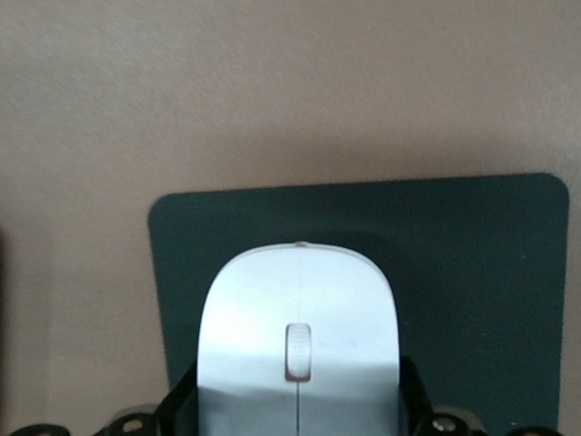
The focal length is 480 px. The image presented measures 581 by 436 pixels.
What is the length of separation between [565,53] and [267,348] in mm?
152

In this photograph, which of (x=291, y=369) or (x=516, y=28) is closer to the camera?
(x=291, y=369)

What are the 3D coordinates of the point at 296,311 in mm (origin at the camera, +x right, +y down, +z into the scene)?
(2, 25, 129)

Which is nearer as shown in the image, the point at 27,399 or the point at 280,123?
the point at 280,123

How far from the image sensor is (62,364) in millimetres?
201

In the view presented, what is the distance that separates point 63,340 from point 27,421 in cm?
4.0

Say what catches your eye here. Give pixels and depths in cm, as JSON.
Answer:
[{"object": "mouse", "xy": [299, 346], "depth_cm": 12.7}]

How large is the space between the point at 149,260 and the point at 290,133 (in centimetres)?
7.4

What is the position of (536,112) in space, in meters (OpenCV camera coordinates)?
(0.094, -0.040, 0.174)

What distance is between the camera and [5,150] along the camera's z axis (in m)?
0.186

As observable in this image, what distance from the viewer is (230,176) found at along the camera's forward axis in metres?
0.184

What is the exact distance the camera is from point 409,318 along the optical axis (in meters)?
0.189

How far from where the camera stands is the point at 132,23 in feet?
0.577

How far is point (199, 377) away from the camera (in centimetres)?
13.0

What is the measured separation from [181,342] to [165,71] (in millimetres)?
105

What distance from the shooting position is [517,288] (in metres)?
0.185

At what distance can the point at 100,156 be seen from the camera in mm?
185
